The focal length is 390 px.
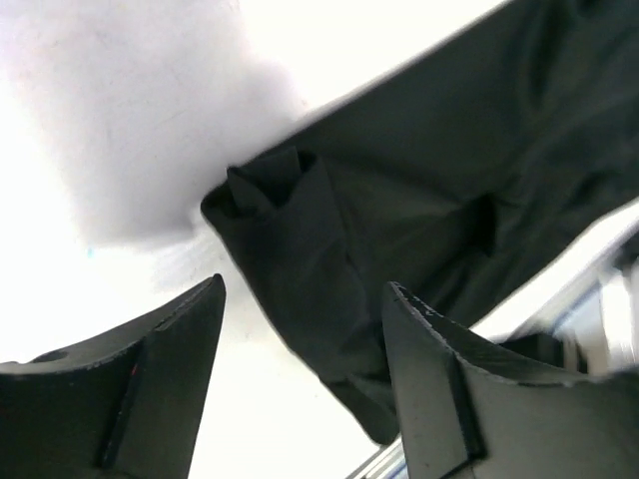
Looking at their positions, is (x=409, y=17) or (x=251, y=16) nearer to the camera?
(x=251, y=16)

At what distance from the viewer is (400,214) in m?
0.215

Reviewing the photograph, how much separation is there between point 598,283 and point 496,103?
1.357ft

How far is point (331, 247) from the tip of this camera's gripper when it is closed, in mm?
40

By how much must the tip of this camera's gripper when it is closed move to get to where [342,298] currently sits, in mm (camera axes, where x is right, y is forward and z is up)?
(19, 52, -12)

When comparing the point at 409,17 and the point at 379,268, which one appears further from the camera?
the point at 379,268

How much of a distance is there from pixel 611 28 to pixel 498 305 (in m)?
0.216

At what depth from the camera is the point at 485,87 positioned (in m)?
0.206

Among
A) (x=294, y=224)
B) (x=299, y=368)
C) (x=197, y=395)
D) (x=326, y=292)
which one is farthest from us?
(x=299, y=368)

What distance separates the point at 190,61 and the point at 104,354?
0.101 meters

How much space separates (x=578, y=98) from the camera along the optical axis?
241 mm

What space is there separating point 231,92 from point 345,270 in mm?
99

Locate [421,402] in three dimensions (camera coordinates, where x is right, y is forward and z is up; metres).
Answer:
(0.025, 0.095, -0.039)

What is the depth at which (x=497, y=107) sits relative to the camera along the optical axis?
216 millimetres

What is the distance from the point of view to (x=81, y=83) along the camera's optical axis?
4.70 inches

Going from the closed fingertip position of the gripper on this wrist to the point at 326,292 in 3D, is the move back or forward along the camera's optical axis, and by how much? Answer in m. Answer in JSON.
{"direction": "forward", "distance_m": 0.044}

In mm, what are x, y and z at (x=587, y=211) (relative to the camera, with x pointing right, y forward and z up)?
(233, 334, 27)

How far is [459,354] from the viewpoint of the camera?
80 millimetres

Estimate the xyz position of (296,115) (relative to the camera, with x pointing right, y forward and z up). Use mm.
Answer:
(-9, 163, 53)

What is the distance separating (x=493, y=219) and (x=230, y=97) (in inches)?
7.92

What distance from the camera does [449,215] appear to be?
0.243 metres

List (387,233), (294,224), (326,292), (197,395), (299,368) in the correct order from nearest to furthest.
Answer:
1. (197,395)
2. (294,224)
3. (326,292)
4. (387,233)
5. (299,368)

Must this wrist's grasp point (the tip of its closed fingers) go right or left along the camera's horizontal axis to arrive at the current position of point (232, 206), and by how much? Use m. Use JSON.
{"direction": "left", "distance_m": 0.029}

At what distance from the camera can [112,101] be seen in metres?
0.126

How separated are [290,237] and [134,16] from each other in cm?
9.2

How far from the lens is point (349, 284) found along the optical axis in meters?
0.202

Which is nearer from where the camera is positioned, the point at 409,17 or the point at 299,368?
the point at 409,17
